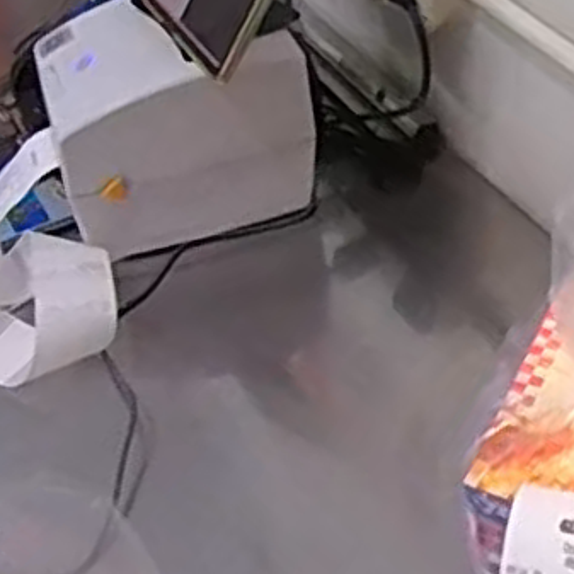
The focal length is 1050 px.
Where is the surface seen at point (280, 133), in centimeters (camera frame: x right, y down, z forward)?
(-0.6, -12.8, 87.1)

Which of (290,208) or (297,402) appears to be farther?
(290,208)

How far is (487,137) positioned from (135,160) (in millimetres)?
303

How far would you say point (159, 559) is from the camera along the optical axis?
69.9 centimetres

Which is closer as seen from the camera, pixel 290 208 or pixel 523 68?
pixel 523 68

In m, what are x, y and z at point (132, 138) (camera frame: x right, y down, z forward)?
(-0.125, -0.119, 0.837)

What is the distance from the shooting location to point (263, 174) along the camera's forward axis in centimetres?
89.6

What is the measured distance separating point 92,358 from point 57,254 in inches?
3.92

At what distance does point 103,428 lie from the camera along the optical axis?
2.695 ft

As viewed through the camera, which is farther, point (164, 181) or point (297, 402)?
point (164, 181)

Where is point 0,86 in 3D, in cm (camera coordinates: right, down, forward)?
(-30.7, -21.5, 111.1)

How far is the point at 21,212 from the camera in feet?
3.045

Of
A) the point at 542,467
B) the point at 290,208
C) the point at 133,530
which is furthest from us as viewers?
the point at 290,208

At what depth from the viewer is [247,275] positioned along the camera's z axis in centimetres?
96.5

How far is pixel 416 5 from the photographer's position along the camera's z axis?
0.840 m

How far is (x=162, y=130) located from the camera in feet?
2.749

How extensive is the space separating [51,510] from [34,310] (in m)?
0.154

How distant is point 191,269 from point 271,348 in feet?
0.462

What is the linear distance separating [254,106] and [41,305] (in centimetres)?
23.3

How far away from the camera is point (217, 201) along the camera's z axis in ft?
2.937

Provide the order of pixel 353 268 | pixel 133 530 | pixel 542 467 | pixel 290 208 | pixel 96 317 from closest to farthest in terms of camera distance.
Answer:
1. pixel 542 467
2. pixel 133 530
3. pixel 96 317
4. pixel 290 208
5. pixel 353 268

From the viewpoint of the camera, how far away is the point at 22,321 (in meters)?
0.854

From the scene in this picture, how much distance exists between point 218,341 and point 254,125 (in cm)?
23.8
